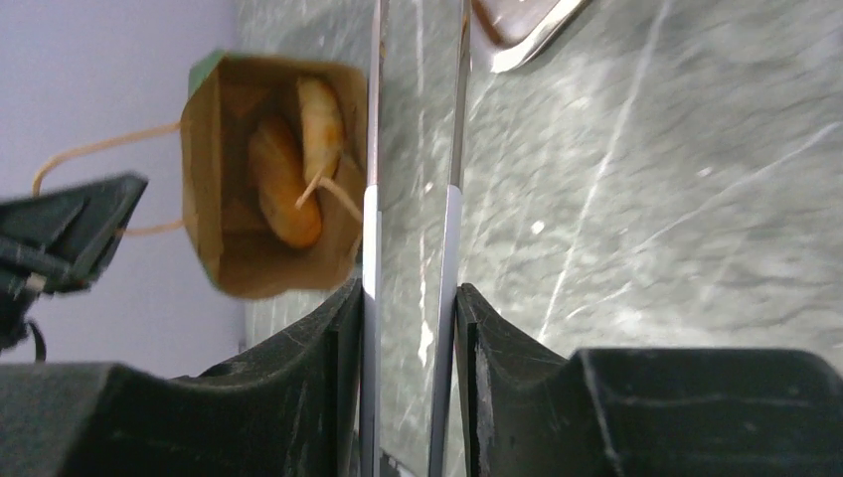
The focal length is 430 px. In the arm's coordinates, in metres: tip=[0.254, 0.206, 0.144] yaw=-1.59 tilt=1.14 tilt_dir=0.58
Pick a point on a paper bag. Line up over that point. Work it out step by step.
Paper bag: at (317, 270)
Going straight down, the gripper lands at: (615, 267)
Error right in the image ≈ -0.327 m
Error up in the image ≈ -0.026 m
Image right, in the arm's axes = (cos(yaw), sin(yaw)) = (cos(-1.59), sin(-1.59)) = (-0.019, -1.000)
Image up, in the arm's axes = (-sin(yaw), cos(yaw)) = (1.000, -0.019)
Move = error right × image right + error up × image up = -0.327 × (-0.019, -1.000) + (-0.026) × (1.000, -0.019) = (-0.020, 0.327) m
Goal = tip + move = (0.254, 0.206) + (-0.020, 0.327) = (0.234, 0.533) m
Distance to move = √((-0.020)² + 0.327²) = 0.328 m
Already lined up (within 0.02 m)? 0.328 ≥ 0.02, so no
